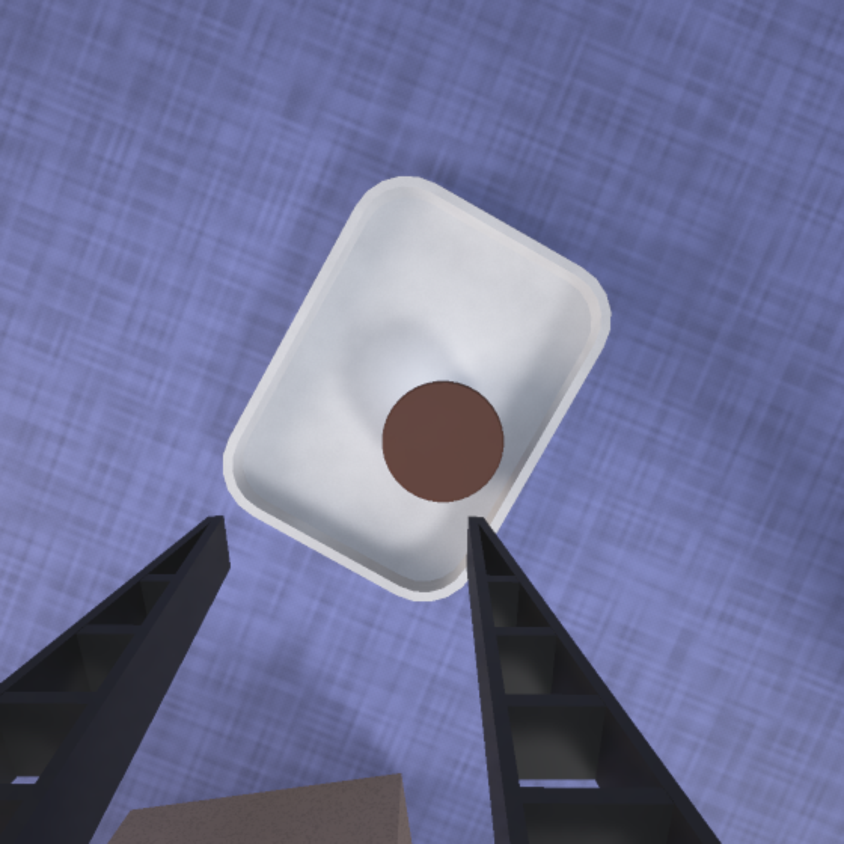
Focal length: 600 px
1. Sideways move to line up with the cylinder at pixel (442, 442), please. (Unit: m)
0.029 m to the right to line up with the cylinder at pixel (442, 442).
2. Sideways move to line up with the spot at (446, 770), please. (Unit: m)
0.033 m to the right to line up with the spot at (446, 770).
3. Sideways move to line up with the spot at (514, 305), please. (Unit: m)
0.065 m to the right to line up with the spot at (514, 305).
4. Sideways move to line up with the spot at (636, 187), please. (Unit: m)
0.125 m to the right to line up with the spot at (636, 187).
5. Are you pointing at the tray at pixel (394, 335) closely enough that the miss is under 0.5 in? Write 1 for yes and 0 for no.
0
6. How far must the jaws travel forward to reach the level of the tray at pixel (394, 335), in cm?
Around 15.3 cm to go.
